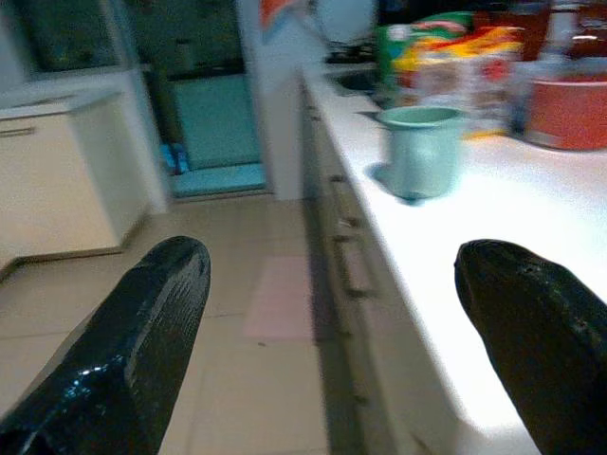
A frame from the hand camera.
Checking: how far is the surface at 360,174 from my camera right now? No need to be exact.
The depth is 18 in.
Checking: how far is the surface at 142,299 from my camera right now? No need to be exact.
The depth is 3 in.
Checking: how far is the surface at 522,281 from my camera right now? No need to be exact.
The depth is 3 in.
